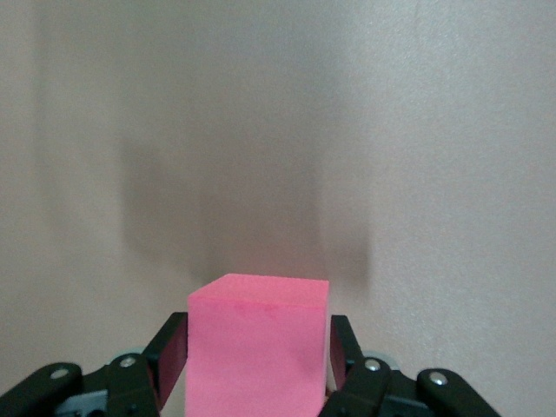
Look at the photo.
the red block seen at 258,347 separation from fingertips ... 22 millimetres
